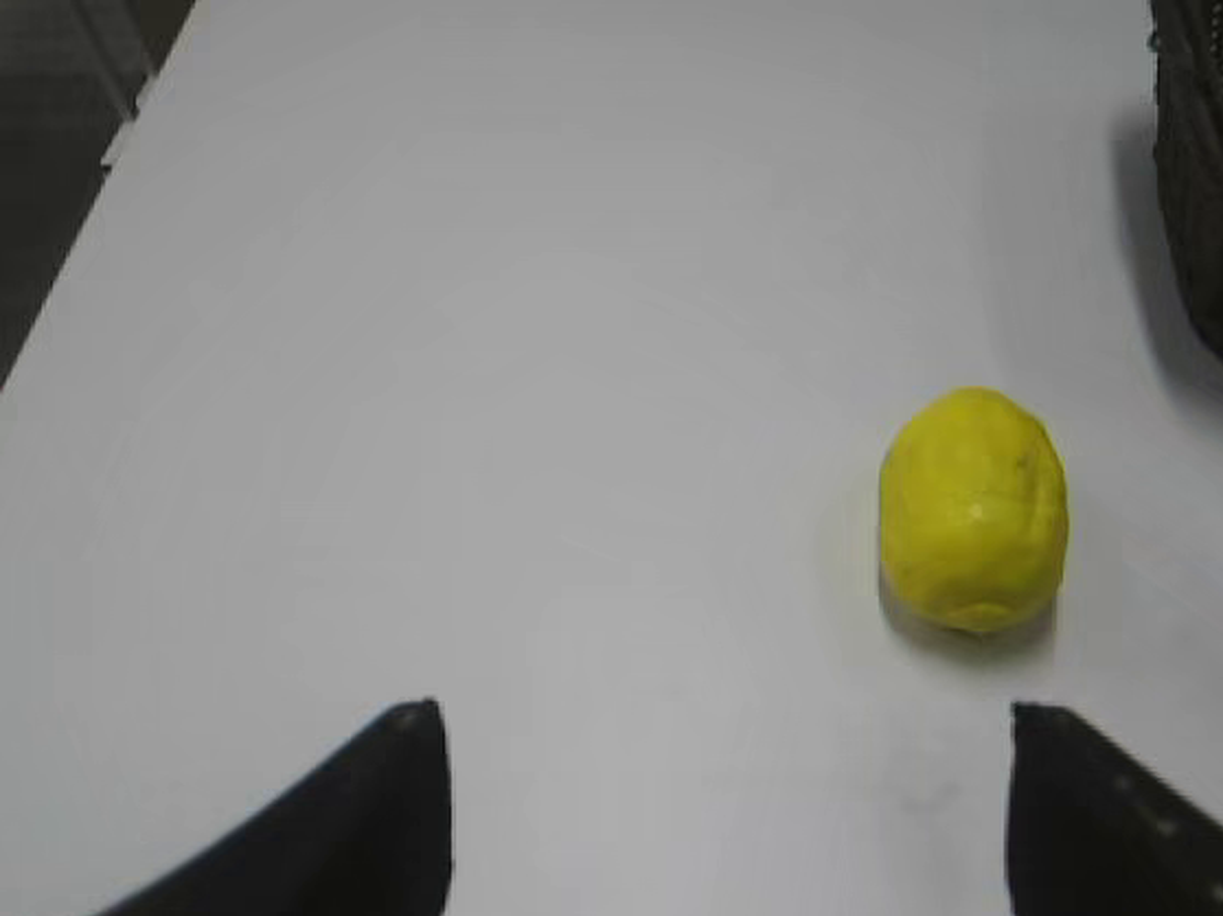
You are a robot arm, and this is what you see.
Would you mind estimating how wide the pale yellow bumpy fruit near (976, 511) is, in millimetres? 53 mm
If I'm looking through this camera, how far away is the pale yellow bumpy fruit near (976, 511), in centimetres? 30.6 cm
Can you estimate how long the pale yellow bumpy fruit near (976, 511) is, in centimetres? 7.6 cm
